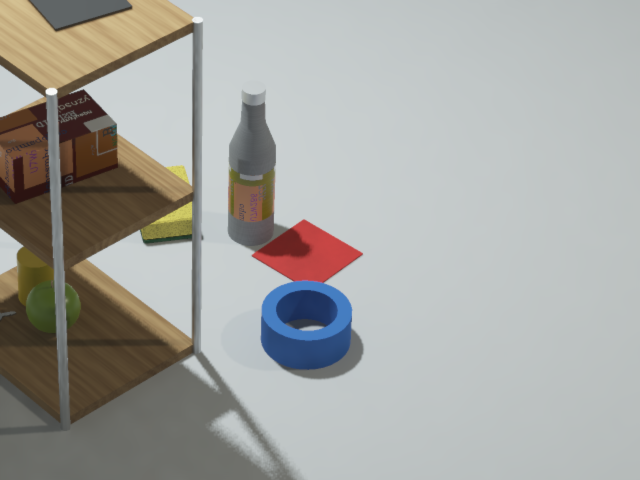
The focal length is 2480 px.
What's the camera's distance to the box at (77, 146)?
A. 2.85 m
B. 1.91 m
C. 1.27 m
Answer:
A.
For the bottle at (252, 171) and the point at (53, 155), how much farther from the camera is the first?
A. 0.46 m
B. 0.80 m
Answer:
A.
The tile at (307, 253) to the box at (77, 146), how far?
A. 0.75 m
B. 0.45 m
Answer:
B.
Which of the point at (258, 49) and the point at (457, 404) is at the greater distance from the camera?
A. the point at (258, 49)
B. the point at (457, 404)
Answer:
A.
Work out how far the tile at (307, 253) is from the camera's viewpoint.
A. 0.69 m
B. 1.48 m
C. 6.86 m
D. 3.19 m
Answer:
D.
From the camera, how far is the point at (143, 98)?
A. 1.89 m
B. 3.44 m
Answer:
B.
Need depth of the point at (136, 301) from the camera.
A. 3.09 m
B. 5.05 m
C. 8.27 m
D. 13.53 m
Answer:
A.
